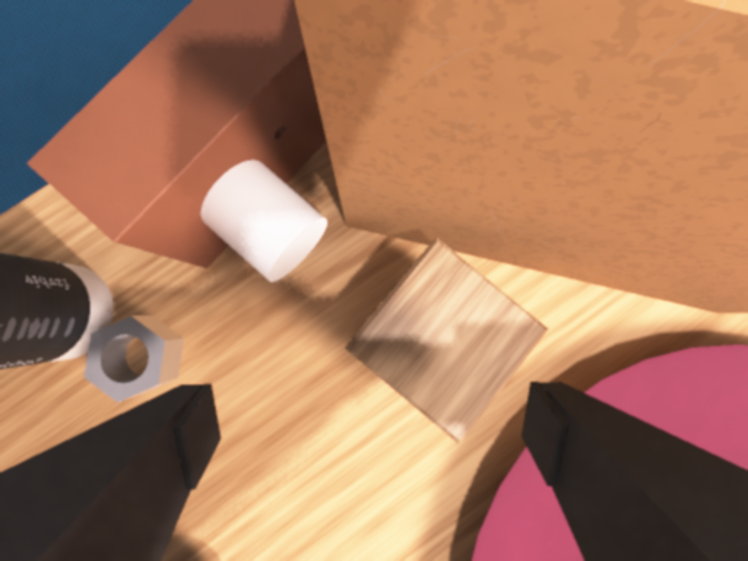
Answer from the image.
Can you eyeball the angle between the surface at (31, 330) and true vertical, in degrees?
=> 0°
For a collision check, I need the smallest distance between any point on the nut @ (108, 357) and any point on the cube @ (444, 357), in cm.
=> 8.0 centimetres
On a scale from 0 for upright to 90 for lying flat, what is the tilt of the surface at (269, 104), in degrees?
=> 0°
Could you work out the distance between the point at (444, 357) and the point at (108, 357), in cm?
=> 14.7 centimetres
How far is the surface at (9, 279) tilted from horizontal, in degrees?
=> 90°
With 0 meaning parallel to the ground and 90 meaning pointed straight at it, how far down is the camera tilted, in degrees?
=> 85°
